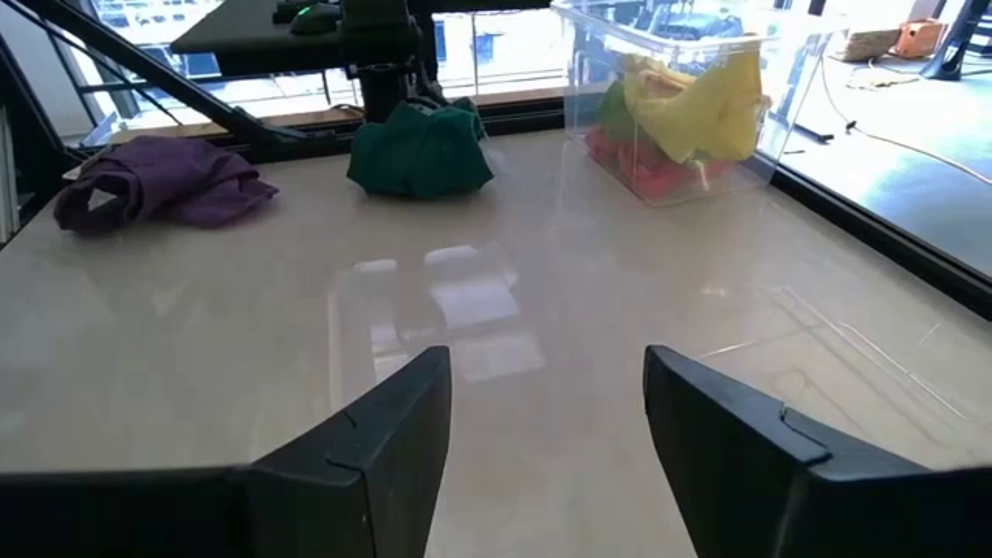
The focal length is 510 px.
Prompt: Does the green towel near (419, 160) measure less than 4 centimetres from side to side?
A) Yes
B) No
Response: B

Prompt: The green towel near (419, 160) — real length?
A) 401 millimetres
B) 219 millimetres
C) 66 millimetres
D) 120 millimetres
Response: D

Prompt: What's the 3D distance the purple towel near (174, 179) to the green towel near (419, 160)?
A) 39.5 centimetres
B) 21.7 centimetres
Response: B

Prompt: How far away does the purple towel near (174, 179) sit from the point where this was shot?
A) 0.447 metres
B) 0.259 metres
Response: A

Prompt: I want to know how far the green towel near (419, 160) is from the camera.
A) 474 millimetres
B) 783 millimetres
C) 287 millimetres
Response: A

